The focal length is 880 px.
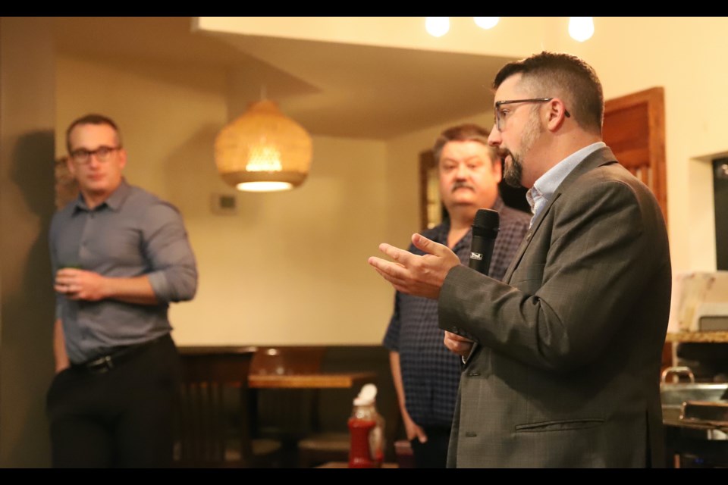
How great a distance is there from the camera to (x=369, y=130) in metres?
6.77

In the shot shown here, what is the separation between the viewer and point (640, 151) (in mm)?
4281

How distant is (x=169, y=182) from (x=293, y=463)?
2.14 metres

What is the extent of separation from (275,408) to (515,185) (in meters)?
4.12

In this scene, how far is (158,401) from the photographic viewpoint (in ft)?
9.74

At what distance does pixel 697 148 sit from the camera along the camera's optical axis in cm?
395

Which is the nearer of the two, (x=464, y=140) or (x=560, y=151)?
(x=560, y=151)

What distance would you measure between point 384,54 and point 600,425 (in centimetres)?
339

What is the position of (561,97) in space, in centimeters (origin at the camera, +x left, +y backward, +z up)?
(-36, -159, 26)

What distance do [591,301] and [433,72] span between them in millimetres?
3717

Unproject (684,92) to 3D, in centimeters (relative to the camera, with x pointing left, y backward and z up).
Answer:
(-146, -401, 68)

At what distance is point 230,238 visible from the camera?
641cm

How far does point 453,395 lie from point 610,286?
1253 millimetres

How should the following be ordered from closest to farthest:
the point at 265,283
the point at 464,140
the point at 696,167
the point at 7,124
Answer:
the point at 464,140, the point at 7,124, the point at 696,167, the point at 265,283

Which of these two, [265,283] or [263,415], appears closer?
[263,415]

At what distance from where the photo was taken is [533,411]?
1.48 meters

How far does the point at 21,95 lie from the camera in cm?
347

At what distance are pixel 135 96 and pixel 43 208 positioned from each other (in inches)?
101

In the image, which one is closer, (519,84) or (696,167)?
(519,84)

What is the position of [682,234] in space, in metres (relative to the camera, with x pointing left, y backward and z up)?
(-1.47, -4.07, 0.04)

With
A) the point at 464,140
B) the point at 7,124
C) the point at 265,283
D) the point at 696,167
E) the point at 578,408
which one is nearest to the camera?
the point at 578,408

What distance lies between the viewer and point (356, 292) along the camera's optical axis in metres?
7.02

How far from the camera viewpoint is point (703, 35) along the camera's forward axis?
12.7ft
